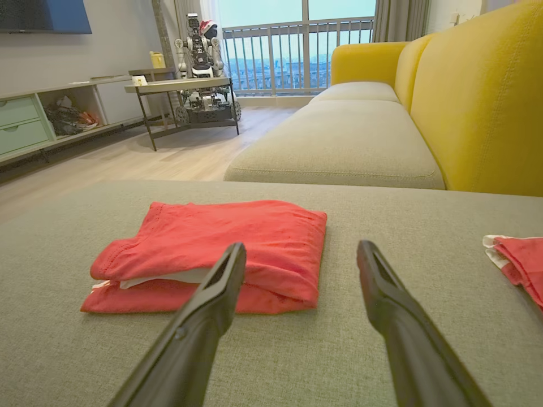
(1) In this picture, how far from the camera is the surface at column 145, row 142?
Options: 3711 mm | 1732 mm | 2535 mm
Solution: 2535 mm
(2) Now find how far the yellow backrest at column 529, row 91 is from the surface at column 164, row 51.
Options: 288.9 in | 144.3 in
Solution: 144.3 in
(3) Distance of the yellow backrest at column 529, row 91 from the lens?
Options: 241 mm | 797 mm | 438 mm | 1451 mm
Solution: 438 mm
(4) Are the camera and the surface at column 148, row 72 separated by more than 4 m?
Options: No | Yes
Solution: No
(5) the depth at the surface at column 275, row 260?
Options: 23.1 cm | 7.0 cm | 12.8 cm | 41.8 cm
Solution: 23.1 cm
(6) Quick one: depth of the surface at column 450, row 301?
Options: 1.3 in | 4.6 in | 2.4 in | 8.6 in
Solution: 8.6 in
